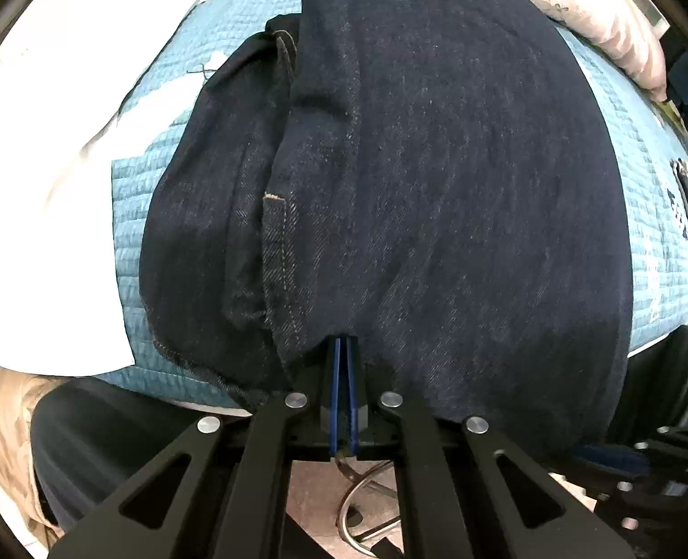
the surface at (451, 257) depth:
14 centimetres.
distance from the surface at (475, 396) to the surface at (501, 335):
4 centimetres.
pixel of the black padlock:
Not visible.
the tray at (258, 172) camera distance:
Not in view.
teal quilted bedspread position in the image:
(133, 222)
